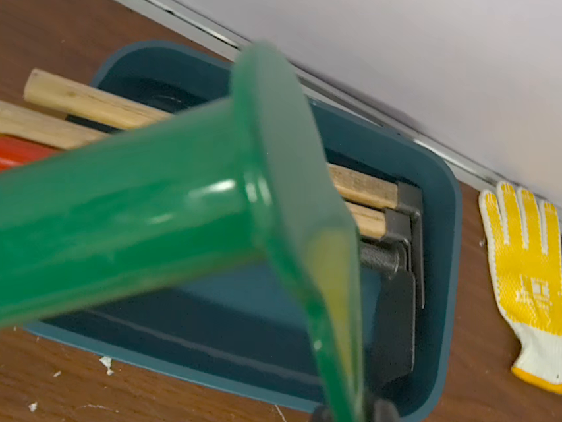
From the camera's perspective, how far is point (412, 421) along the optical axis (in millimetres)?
349

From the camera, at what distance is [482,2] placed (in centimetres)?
34.8

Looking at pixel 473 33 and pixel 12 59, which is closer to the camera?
pixel 473 33

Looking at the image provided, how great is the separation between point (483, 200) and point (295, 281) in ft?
1.65

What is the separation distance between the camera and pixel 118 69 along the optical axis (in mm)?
403

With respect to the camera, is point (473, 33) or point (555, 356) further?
point (555, 356)

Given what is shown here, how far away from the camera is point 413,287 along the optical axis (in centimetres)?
39.9

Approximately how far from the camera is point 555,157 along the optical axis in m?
0.45

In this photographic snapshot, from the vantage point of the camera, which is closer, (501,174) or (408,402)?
(408,402)

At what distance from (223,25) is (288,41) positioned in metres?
0.08

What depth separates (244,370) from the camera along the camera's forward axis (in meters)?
0.41

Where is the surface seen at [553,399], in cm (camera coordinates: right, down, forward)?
(29.1, 18.6, 44.7)

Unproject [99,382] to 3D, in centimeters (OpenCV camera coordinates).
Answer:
(-14.2, 12.8, 39.2)

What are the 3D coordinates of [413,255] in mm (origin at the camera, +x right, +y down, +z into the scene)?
(135, 40, 429)

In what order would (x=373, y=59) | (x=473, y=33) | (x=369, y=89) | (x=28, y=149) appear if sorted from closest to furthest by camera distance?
(x=28, y=149)
(x=473, y=33)
(x=373, y=59)
(x=369, y=89)

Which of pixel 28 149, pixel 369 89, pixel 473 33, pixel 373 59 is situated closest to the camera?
pixel 28 149

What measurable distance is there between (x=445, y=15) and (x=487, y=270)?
269mm

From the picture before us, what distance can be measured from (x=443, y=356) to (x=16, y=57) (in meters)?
0.49

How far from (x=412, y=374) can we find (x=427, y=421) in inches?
2.53

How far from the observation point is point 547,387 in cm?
44.4

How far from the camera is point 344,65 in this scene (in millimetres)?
475

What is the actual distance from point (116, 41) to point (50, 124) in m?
0.20

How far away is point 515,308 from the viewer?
0.46 meters
